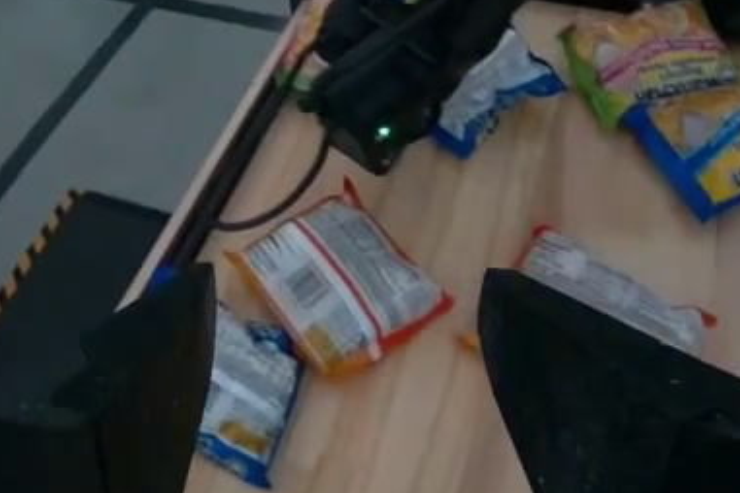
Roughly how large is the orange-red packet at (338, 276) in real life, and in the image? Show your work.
Real size ≈ 12.3 cm
Endpoints: (293, 217), (393, 348)
Size in the image = sqrt((393 - 293)^2 + (348 - 217)^2) = 165 px
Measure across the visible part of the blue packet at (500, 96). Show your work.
Real size ≈ 11.5 cm
Endpoints: (449, 151), (537, 58)
Size in the image = sqrt((537 - 449)^2 + (151 - 58)^2) = 128 px
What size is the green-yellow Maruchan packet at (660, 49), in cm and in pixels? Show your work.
Real size ≈ 13.1 cm
Endpoints: (575, 82), (713, 30)
Size in the image = sqrt((713 - 575)^2 + (82 - 30)^2) = 147 px
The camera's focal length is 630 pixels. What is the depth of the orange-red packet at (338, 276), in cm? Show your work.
Depth = focal length * real size / size in the image = 630 * 12.3 / 165 = 47.0 cm
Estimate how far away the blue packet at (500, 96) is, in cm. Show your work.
Depth = focal length * real size / size in the image = 630 * 11.5 / 128 = 56.6 cm
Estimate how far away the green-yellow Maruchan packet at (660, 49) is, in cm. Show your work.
Depth = focal length * real size / size in the image = 630 * 13.1 / 147 = 56.1 cm
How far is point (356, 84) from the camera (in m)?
0.369
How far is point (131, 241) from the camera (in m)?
1.502
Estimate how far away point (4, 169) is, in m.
1.698
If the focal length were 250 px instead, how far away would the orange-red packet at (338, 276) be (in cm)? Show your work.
Depth = focal length * real size / size in the image = 250 * 12.3 / 165 = 18.6 cm
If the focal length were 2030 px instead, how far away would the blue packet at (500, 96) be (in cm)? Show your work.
Depth = focal length * real size / size in the image = 2030 * 11.5 / 128 = 182.4 cm
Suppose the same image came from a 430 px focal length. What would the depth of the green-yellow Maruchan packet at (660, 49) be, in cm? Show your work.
Depth = focal length * real size / size in the image = 430 * 13.1 / 147 = 38.3 cm
